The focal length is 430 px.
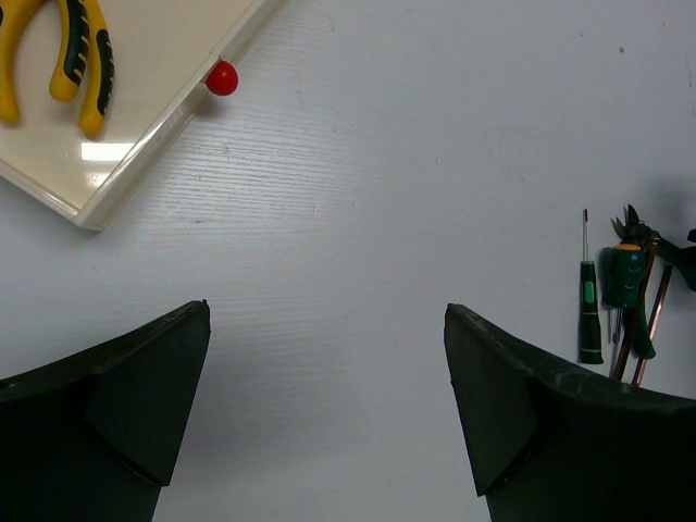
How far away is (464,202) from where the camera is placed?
35.6 centimetres

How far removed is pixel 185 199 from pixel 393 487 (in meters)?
0.269

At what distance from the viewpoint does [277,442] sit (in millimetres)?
302

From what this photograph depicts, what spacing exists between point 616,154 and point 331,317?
0.338m

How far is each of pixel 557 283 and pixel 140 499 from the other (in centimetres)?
39.1

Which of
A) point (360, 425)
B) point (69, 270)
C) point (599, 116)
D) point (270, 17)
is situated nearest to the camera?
point (69, 270)

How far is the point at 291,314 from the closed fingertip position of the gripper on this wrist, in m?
0.158

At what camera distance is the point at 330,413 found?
0.316 meters

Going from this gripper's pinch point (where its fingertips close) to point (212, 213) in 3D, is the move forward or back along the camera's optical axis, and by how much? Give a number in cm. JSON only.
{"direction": "forward", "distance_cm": 13.2}

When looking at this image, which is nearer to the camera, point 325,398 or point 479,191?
point 325,398

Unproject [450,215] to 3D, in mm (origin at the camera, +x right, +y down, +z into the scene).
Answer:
(91, -40, 352)

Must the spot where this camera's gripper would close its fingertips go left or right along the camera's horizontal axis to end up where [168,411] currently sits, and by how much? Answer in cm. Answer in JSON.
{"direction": "left", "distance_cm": 4.2}

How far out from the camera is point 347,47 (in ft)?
1.030

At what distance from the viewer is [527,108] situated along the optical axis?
380mm

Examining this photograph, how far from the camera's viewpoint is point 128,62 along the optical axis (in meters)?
0.257

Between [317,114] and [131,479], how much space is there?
10.40 inches

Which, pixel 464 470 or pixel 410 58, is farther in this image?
pixel 464 470

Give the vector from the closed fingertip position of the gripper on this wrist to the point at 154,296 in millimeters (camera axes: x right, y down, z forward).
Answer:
(-112, 3, 120)

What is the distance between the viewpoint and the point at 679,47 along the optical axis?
1.495 ft

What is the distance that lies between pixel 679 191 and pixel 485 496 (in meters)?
0.508

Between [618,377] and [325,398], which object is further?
[618,377]

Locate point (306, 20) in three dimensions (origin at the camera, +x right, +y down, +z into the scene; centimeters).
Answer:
(-2.4, -17.4, 30.1)

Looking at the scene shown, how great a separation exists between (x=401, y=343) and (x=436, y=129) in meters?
0.173

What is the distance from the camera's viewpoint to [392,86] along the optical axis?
0.328 m

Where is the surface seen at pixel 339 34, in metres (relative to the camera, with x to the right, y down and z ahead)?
(0.000, -0.169, 0.311)

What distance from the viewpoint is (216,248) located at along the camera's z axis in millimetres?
283

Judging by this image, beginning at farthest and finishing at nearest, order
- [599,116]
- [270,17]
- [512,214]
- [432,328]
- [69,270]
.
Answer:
[599,116] → [512,214] → [432,328] → [270,17] → [69,270]
